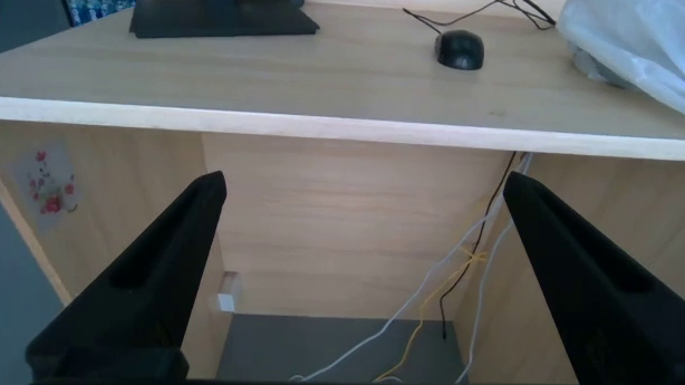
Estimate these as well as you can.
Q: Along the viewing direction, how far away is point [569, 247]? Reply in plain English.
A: Looks like 9.3 centimetres.
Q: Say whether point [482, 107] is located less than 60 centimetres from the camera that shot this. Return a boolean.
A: True
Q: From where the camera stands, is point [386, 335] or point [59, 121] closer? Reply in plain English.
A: Pretty sure it's point [59, 121].
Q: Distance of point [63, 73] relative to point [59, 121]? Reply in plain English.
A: Around 6.9 centimetres, point to point.
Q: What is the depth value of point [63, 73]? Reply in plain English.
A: Roughly 30.3 centimetres from the viewpoint.
